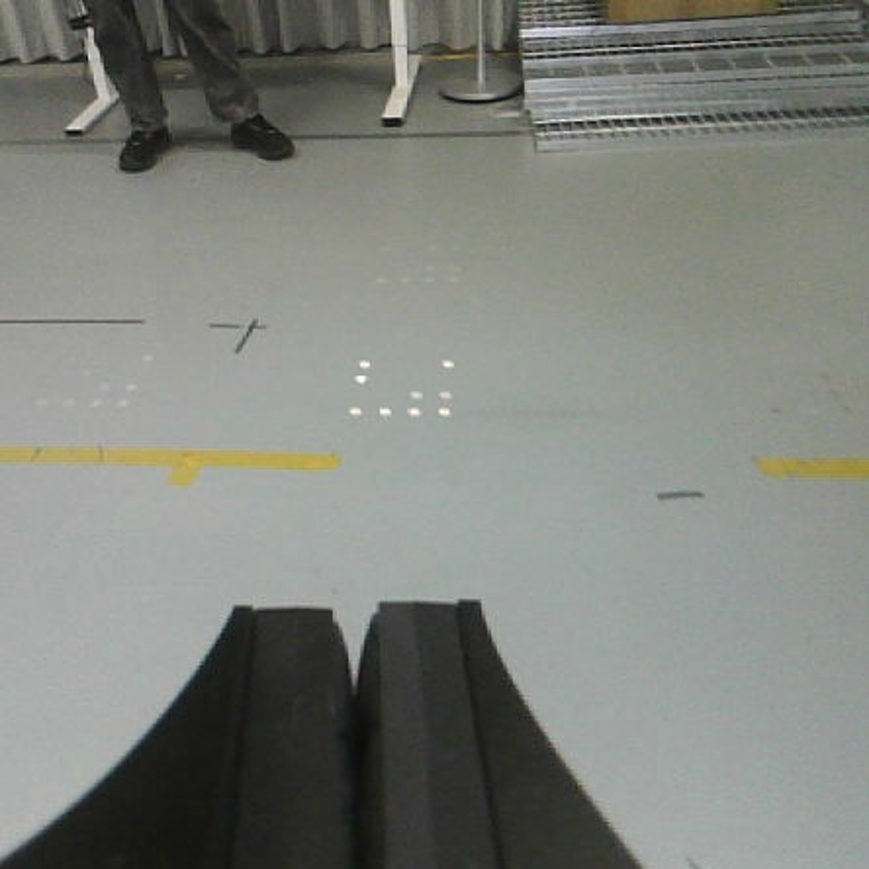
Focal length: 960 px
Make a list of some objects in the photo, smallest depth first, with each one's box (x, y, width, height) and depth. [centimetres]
1. black shoe: [119, 127, 51, 45]; 279.1 cm
2. black shoe: [231, 114, 65, 46]; 279.3 cm
3. white metal stand: [382, 0, 39, 127]; 310.3 cm
4. round metal post base: [438, 63, 85, 41]; 314.5 cm
5. white metal stand: [65, 27, 54, 110]; 329.1 cm

